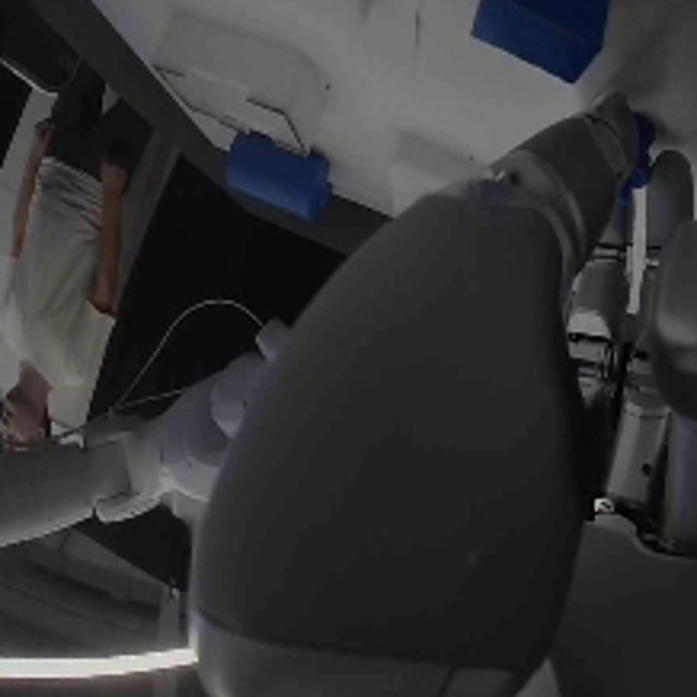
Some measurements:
From this vantage point, how far off is the spot at (394, 100)?

0.164 metres

Checking: how far is the spot at (465, 103) from my camera right now?

0.142 metres

What's the depth to the spot at (142, 439)?

0.566 metres

